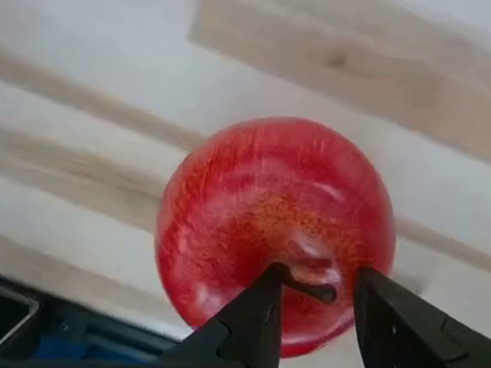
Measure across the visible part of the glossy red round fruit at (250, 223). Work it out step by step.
True size ≈ 6.8 cm
Endpoints: (164, 195), (389, 269)
Apparent size = sqrt((389 - 164)^2 + (269 - 195)^2) = 237 px
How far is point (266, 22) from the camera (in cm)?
14.8
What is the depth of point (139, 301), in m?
0.200
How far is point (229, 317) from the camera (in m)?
0.073
